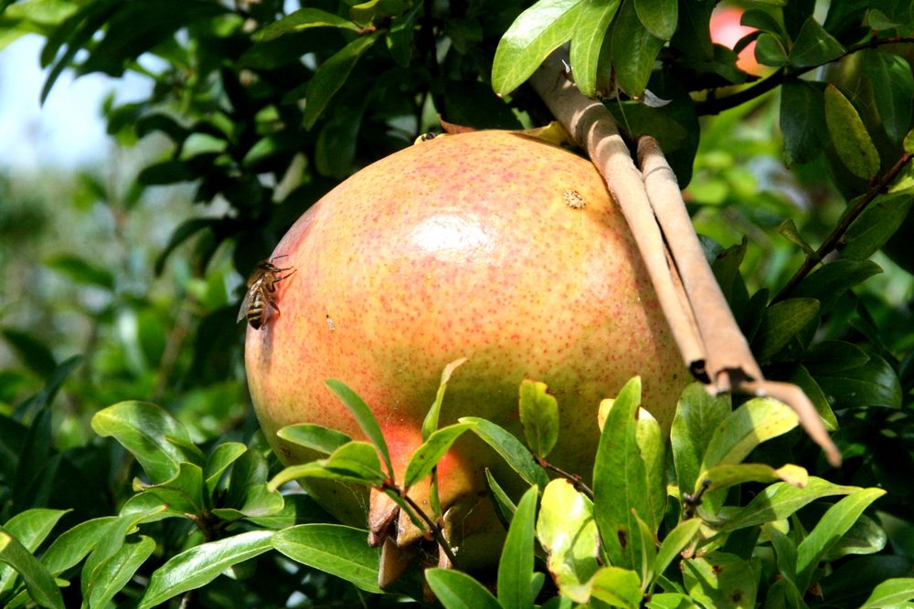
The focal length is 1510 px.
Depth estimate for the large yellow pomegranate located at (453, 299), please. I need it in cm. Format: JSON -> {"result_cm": 32.7}
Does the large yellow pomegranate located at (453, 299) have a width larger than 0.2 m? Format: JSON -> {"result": false}
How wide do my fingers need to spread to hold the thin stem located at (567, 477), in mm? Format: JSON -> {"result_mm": 2}
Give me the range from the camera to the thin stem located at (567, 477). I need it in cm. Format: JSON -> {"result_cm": 33.5}
